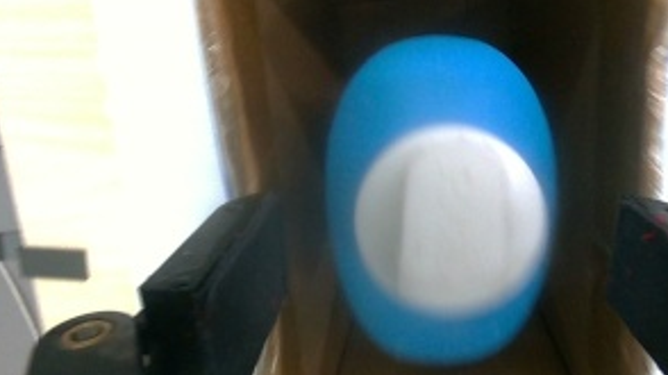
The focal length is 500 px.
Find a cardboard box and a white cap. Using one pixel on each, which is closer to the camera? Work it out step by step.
Cardboard box: pixel (296, 28), depth ~ 17.5 cm
White cap: pixel (453, 210), depth ~ 9.7 cm
Compare the depths: 9.7 < 17.5
Closer: white cap
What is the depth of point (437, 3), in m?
0.253
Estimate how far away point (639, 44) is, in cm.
11.5
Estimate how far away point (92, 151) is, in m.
0.308
